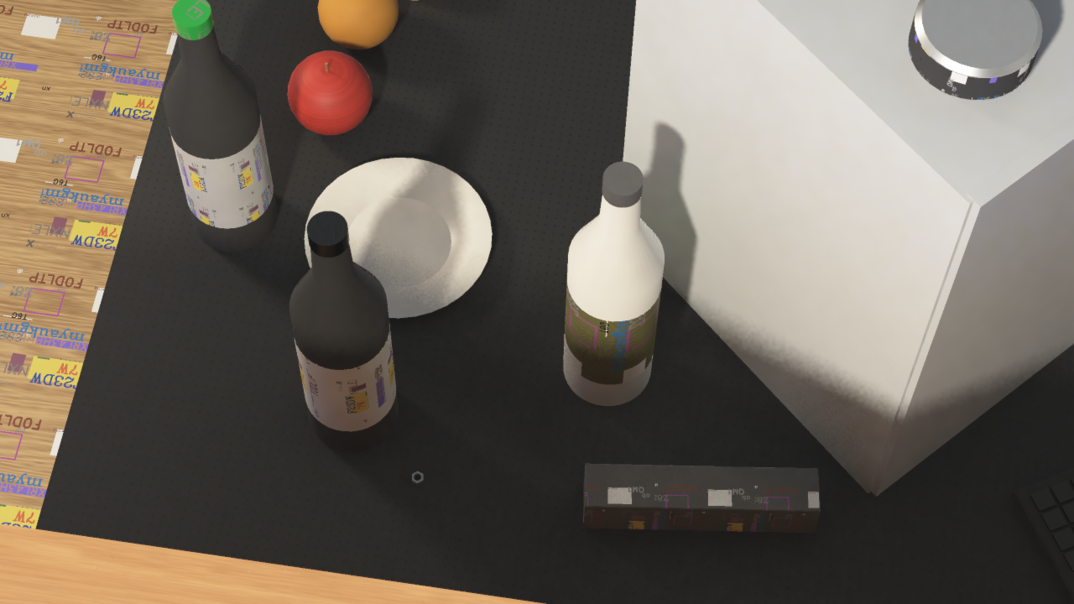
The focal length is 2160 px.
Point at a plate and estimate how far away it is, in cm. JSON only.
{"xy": [411, 231], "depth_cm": 191.8}
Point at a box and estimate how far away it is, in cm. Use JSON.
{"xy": [701, 497], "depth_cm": 175.0}
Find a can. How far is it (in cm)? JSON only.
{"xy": [975, 45], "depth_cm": 142.2}
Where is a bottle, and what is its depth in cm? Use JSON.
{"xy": [218, 137], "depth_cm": 175.4}
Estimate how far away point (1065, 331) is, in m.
1.82
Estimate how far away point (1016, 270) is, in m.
1.57
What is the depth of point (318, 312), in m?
1.64
